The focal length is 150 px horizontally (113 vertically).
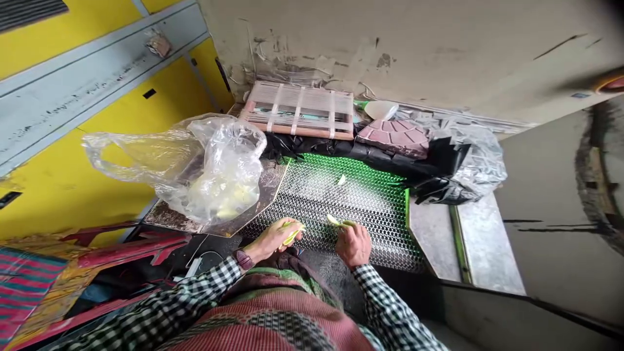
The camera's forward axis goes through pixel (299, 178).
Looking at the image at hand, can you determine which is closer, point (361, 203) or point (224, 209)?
point (224, 209)

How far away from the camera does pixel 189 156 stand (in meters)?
0.466

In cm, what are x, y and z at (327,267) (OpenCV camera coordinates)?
(21.0, 87.4, 113.6)

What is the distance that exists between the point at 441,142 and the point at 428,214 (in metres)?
0.302

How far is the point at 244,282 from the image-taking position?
0.327 meters

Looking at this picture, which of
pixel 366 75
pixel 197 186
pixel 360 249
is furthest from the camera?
pixel 366 75

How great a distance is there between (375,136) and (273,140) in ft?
0.884

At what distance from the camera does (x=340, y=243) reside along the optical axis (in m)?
0.412

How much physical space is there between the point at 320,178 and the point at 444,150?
0.335 m

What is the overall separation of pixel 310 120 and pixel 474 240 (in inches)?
26.45

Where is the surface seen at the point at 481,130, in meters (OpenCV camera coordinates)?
(0.568, -0.200, 0.476)

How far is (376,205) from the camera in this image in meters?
0.524

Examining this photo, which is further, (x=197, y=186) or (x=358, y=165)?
(x=358, y=165)

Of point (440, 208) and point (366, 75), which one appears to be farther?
point (440, 208)

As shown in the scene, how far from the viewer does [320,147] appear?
402 millimetres

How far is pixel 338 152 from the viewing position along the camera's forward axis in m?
0.407

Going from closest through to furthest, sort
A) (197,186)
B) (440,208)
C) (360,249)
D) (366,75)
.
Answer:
1. (197,186)
2. (360,249)
3. (366,75)
4. (440,208)

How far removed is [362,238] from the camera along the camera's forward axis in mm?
397

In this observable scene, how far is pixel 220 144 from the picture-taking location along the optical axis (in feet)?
0.953

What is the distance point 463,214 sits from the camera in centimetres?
48.7

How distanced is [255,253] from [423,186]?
519mm

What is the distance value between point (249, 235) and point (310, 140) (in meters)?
0.403

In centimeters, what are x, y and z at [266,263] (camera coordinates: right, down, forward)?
(-9.8, 33.8, 46.0)
